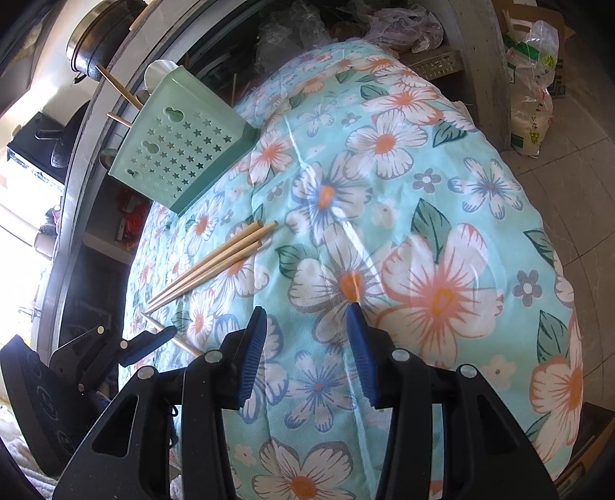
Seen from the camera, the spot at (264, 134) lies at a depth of 24.1 centimetres.
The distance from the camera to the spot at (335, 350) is 11.6 centimetres.
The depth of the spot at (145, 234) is 40.5 centimetres.
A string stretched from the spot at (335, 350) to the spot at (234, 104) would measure 52.7 centimetres.
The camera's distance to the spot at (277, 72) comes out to 35.6 centimetres.
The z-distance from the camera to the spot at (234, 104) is 43.3 centimetres.
